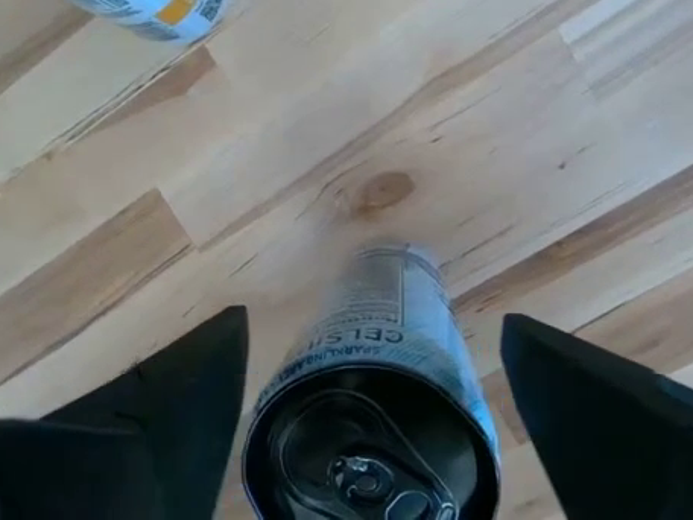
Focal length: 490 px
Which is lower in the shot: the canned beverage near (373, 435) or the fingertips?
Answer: The canned beverage near (373, 435).
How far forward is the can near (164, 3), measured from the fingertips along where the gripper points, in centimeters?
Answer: Roughly 12.3 cm.
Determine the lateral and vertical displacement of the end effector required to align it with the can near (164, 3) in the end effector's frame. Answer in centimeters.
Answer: 8.2 cm left, 7.8 cm up.
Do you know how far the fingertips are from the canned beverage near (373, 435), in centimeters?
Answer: Roughly 2.4 cm.
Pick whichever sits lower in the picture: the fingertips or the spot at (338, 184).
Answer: The fingertips.
